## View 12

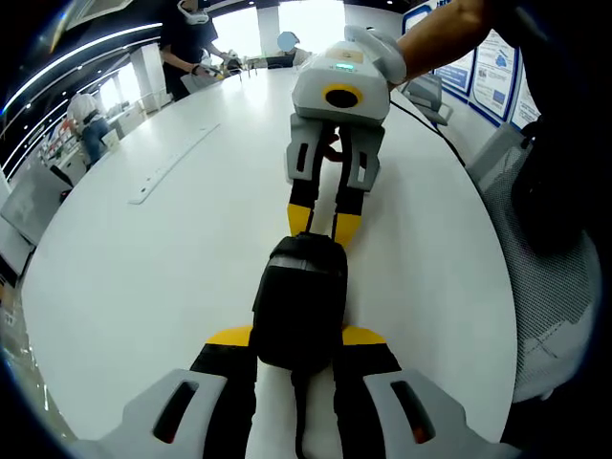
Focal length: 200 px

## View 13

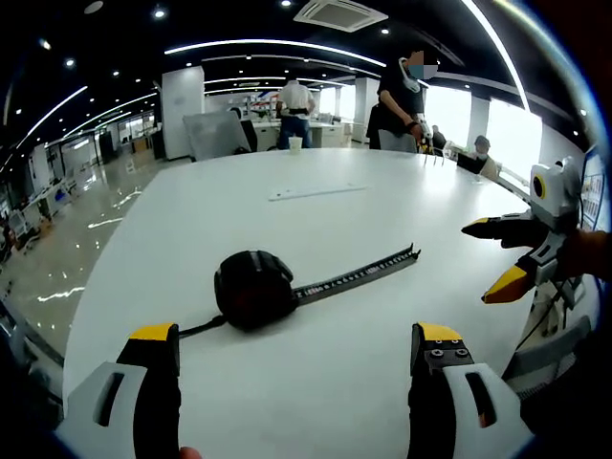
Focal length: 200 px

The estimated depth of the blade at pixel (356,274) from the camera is 11.2 in.
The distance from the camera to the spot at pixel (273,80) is 205.3 in.
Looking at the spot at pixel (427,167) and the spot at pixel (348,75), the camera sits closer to the spot at pixel (427,167).
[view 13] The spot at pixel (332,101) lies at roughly 223.1 in from the camera.
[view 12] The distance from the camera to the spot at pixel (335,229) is 7.1 in.
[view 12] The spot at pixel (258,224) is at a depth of 9.0 in.
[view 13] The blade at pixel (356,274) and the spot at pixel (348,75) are 288.4 in apart.
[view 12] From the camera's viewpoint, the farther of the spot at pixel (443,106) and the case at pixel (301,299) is the spot at pixel (443,106).
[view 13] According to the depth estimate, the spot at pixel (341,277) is 11.1 in from the camera.
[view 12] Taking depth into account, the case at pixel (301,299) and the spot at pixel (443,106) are 120.1 in apart.
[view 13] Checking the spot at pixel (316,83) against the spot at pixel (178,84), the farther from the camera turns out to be the spot at pixel (316,83).
